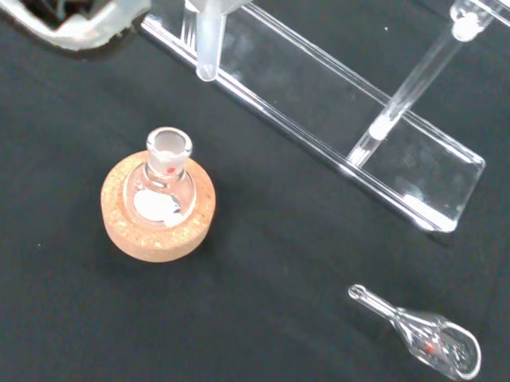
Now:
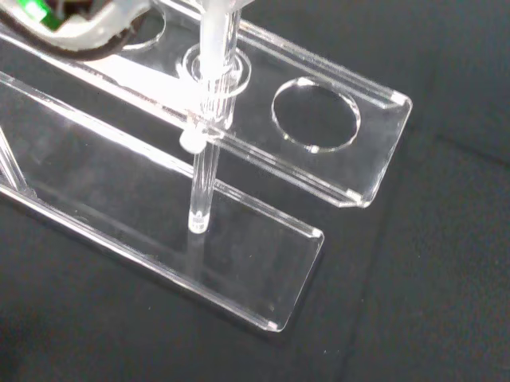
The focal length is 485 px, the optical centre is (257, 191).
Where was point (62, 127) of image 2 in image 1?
[260, 31]
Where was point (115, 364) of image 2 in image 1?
[309, 229]
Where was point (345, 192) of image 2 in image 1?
out of view
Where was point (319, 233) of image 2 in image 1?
[480, 160]
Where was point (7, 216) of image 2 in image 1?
[218, 95]
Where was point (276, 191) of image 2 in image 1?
[441, 118]
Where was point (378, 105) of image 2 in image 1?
out of view
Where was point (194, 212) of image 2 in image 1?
[387, 116]
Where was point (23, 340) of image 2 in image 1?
[236, 195]
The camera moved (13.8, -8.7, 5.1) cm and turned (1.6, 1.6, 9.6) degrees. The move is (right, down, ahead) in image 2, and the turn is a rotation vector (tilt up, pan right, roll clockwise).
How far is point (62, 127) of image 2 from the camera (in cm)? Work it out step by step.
In image 1: (260, 31)
Lens distortion: small
Without the rotation = (260, 31) rotated by (-1.6, -1.6, -9.6) degrees = (221, 49)
Parallax in x = 221 - 62 = 159 px
Pixels from centre = 221 - 257 = -36 px
Depth = (focal length * move right - pixels from centre * move ahead) / parallax = (485 * 13.8 - (-36) * 5.1) / 159 = (6693 - (-183.6)) / 159 = 6876.6 / 159 = 43.2 cm
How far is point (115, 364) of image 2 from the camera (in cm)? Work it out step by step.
In image 1: (309, 229)
Lens distortion: small
Without the rotation = (309, 229) rotated by (-1.6, -1.6, -9.6) degrees = (302, 234)
Parallax in x = 302 - 115 = 187 px
Pixels from centre = 302 - 257 = 45 px
Depth = (focal length * move right - pixels from centre * move ahead) / parallax = (485 * 13.8 - 45 * 5.1) / 187 = (6693 - 229.5) / 187 = 6463.5 / 187 = 34.6 cm
